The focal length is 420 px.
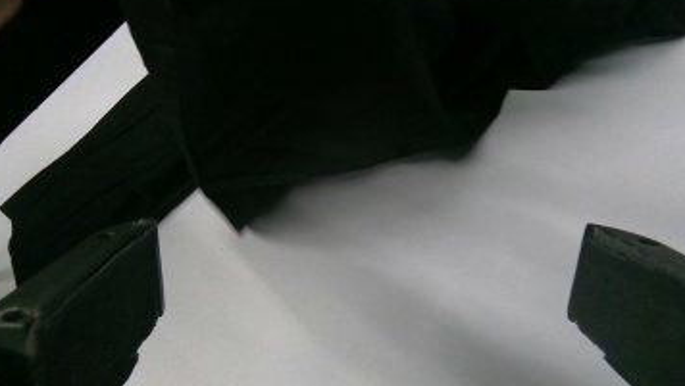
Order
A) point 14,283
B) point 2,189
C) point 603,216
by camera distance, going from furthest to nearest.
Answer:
point 2,189
point 14,283
point 603,216

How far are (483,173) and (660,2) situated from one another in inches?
4.24

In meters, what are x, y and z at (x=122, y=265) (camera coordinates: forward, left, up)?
(0.072, 0.039, -0.013)

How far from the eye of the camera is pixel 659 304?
0.067 metres

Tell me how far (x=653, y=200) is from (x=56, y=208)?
381 mm

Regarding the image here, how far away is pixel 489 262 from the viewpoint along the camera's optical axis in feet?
0.522

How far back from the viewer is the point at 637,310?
71 millimetres

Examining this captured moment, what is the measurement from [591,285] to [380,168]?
13.1 centimetres

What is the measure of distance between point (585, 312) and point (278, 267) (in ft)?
0.463

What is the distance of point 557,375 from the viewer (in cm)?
13.1

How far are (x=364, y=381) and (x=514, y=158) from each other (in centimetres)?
10.9

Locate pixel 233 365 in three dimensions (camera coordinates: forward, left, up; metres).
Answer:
(0.181, 0.048, -0.077)

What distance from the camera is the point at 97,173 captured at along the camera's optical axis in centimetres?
32.7

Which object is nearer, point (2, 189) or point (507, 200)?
point (507, 200)

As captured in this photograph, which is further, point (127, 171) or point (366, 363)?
point (127, 171)

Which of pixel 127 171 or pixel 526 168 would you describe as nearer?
pixel 526 168

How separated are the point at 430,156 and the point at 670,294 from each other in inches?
5.38

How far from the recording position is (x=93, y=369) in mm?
63

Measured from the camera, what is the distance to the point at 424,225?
7.05 inches

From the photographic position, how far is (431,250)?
172mm

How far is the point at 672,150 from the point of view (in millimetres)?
154

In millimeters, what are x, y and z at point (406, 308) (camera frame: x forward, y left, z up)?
(163, -25, -45)

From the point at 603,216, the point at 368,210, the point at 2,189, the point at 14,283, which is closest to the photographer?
the point at 603,216
